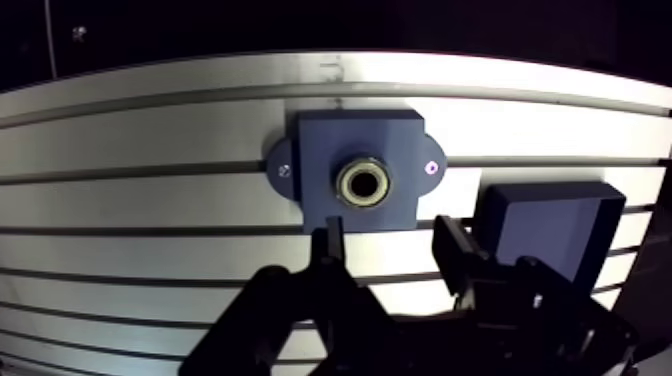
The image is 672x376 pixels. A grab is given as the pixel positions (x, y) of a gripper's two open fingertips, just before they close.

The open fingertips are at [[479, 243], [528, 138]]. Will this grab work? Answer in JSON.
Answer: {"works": false, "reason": "off_balance"}

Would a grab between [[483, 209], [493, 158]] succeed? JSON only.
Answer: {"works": false, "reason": "finger_hits_object"}

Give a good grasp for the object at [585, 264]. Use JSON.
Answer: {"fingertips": [[532, 263], [557, 169]]}

